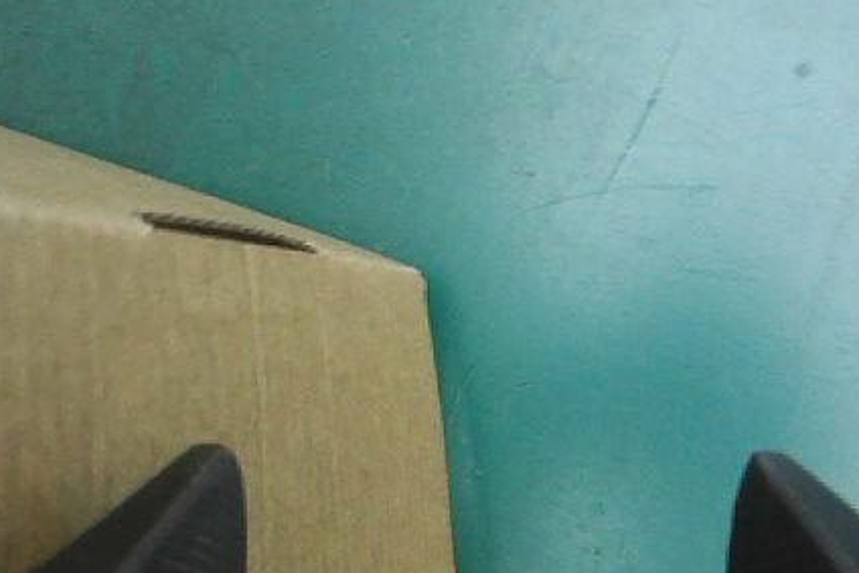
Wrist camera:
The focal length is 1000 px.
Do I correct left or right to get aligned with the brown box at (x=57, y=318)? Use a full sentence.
To grasp the brown box at (x=57, y=318), the jaws have to slide left.
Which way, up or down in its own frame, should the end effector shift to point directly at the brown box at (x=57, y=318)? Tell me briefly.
The gripper should go up.
